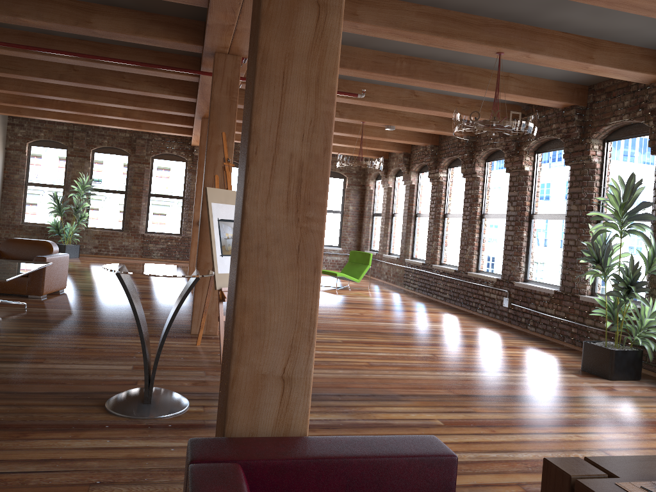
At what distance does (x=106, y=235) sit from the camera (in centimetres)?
1460

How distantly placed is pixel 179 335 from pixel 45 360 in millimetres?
1576

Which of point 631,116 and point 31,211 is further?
point 31,211

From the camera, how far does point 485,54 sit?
5.61m

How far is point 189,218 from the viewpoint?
15.1m

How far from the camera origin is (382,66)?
6.65m

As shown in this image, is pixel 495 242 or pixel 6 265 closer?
pixel 6 265

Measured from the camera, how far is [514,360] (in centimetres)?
623

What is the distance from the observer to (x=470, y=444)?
3.59 meters

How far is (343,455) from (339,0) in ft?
4.94

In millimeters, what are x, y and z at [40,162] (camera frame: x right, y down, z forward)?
(-7288, -1452, 14363)

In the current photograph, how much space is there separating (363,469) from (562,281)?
657 cm

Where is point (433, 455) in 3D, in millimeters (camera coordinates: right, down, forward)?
(341, 761, 1835)

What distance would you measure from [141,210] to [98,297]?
7017 millimetres

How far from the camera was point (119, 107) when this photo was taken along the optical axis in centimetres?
1146

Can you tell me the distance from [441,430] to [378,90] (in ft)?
18.0

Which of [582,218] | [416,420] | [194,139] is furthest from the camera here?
[194,139]

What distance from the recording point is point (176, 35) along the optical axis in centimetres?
607

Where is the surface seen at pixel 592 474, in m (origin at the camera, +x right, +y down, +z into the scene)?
(0.89, 0.85, 1.90)

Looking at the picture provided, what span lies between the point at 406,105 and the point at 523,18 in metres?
3.05

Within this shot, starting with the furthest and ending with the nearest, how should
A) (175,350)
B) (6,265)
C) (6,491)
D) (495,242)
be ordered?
(495,242) → (6,265) → (175,350) → (6,491)

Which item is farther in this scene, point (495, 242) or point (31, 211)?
point (31, 211)

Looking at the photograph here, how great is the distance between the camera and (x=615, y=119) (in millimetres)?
6837
